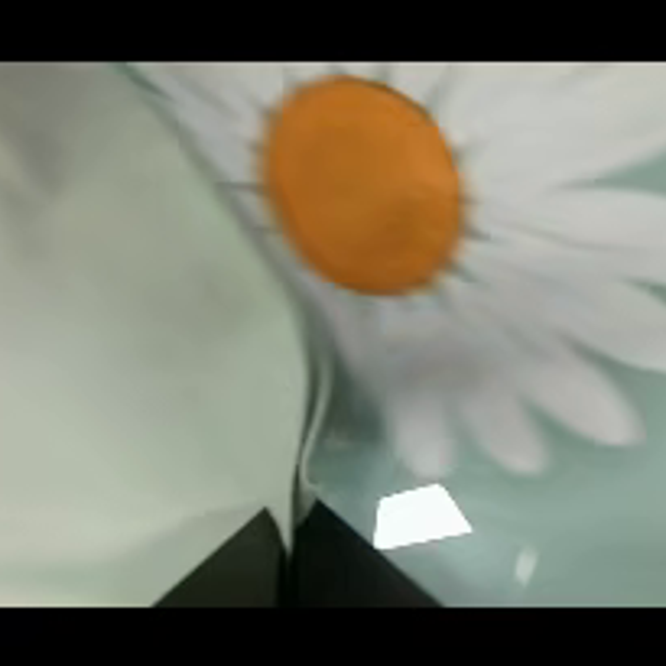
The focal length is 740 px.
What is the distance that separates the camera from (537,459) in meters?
0.171

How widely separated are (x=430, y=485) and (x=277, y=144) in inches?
3.60

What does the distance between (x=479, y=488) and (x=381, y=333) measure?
47 mm

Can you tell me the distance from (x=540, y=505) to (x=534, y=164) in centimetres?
8.3

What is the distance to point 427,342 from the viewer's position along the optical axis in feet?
0.541

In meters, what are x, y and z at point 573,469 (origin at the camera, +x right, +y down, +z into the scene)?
(0.053, 0.031, 0.168)

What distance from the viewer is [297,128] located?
149 mm

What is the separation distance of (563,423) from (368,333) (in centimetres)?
4.6

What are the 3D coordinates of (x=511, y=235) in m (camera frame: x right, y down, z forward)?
(0.034, -0.018, 0.144)

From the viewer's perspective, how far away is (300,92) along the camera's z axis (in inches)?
5.74

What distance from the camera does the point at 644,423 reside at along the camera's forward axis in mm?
156

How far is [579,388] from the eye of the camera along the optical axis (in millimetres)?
157

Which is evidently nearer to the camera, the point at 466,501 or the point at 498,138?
the point at 498,138

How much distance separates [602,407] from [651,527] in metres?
0.033

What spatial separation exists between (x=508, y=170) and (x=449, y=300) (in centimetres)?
3.0

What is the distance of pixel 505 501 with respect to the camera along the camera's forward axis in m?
0.181

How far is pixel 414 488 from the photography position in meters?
0.190

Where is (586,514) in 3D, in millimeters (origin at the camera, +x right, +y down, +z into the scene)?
(58, 42, 173)

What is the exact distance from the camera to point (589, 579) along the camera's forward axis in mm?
182
